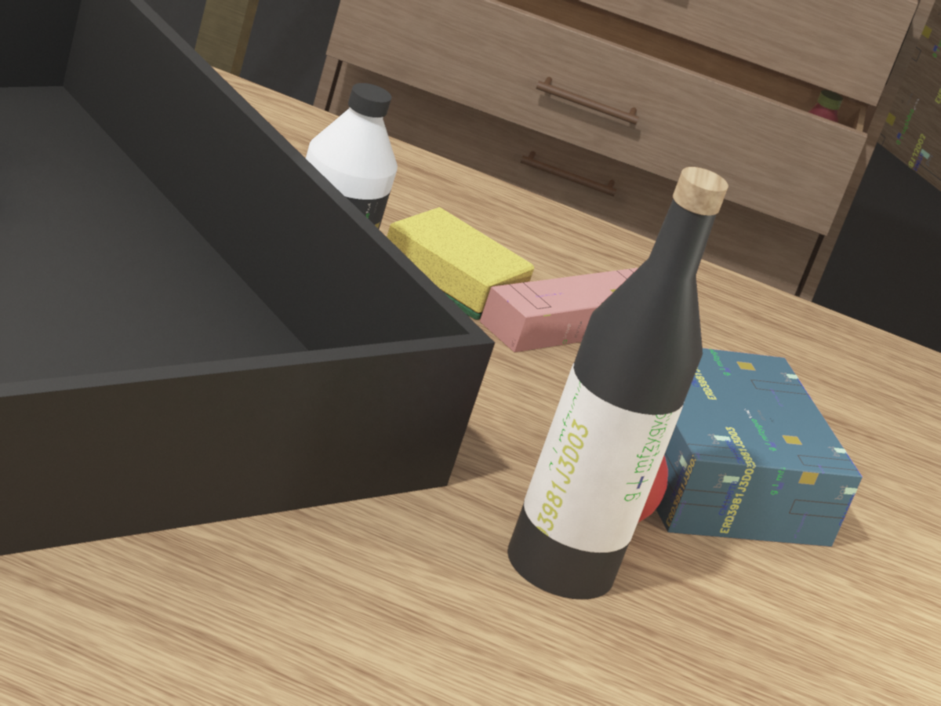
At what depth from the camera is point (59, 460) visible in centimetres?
137.7

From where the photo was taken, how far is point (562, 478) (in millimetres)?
1491

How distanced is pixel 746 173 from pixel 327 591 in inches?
61.63

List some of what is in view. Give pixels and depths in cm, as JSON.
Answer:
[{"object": "box", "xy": [754, 456], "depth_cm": 162.7}, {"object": "bottle", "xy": [619, 409], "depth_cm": 145.4}]

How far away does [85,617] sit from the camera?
1.37 metres

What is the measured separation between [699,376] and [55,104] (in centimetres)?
60.9

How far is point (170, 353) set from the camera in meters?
1.64

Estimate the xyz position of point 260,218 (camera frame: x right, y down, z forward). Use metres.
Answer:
(-0.159, -0.102, 1.737)

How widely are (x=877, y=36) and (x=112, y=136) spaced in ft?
4.15

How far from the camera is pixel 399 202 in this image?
6.440 ft

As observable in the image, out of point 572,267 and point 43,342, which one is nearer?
point 43,342

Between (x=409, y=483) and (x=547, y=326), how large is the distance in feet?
0.89

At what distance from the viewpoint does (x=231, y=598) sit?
4.666ft

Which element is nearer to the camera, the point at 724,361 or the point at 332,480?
the point at 332,480

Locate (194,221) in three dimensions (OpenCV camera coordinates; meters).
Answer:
(-0.219, -0.104, 1.813)

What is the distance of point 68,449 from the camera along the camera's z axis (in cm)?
137.6

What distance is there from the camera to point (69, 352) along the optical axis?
1.60 meters
